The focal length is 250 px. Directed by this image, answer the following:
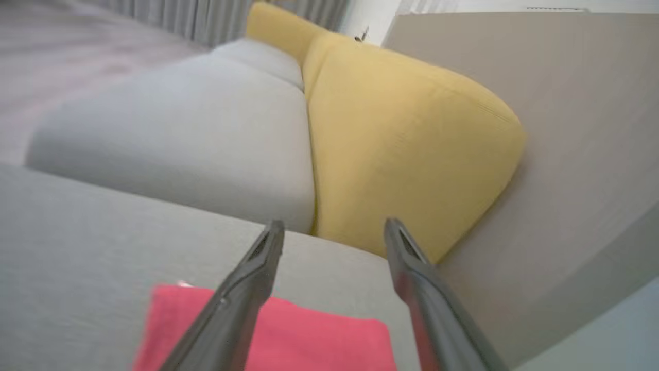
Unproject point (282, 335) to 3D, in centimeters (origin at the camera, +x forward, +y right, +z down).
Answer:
(19.9, -3.7, 10.2)

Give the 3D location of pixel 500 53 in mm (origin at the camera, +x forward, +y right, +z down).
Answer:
(653, 452, -403)

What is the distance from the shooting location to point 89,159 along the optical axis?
17.19 inches

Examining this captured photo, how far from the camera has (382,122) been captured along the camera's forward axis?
1.559 feet

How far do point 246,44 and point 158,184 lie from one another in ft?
5.964

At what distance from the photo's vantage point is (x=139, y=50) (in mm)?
1901

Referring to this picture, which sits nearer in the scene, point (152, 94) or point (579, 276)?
point (579, 276)

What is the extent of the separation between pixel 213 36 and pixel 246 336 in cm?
366.1

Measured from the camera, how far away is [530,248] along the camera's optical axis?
1.550 feet

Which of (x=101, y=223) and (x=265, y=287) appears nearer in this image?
(x=265, y=287)

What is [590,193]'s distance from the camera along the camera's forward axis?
406 mm

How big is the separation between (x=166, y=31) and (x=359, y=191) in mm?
3451

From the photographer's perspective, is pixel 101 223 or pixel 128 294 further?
pixel 101 223

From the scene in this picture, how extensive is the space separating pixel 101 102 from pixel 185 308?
0.586 meters

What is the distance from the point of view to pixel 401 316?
0.371 metres

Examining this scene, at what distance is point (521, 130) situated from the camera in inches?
18.27

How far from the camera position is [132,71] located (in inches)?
60.69

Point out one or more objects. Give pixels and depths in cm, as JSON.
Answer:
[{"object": "cushion", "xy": [77, 242], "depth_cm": 25.0}, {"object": "garment", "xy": [319, 335], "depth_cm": 21.7}, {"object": "sofa", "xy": [401, 144], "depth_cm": 44.5}]
